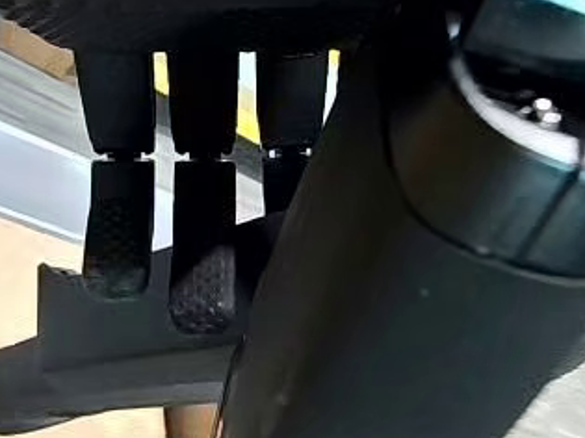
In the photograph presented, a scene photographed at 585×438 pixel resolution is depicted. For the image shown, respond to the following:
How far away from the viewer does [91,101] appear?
12.9 cm

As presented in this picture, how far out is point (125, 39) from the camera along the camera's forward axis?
0.082m

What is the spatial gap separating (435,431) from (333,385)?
0.016 meters

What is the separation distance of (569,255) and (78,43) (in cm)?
7.3

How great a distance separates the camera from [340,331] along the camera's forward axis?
80 mm

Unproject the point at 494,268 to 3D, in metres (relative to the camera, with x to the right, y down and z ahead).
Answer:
(0.022, 0.005, 0.066)

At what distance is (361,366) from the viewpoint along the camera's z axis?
81 millimetres

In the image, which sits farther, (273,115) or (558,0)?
(273,115)

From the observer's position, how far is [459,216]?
0.063m

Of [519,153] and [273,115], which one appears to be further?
[273,115]

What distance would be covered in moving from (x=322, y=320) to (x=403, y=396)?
15 mm

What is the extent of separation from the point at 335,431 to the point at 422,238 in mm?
40

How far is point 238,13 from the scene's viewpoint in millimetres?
71

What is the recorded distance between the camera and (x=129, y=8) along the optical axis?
0.209ft

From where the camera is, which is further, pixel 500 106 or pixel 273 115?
pixel 273 115

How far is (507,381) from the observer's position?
0.078 m

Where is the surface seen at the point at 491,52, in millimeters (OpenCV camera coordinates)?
(21, -18, 61)

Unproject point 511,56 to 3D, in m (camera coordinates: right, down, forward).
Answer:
(0.023, -0.017, 0.061)

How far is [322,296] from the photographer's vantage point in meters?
0.080

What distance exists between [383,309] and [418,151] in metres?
0.022
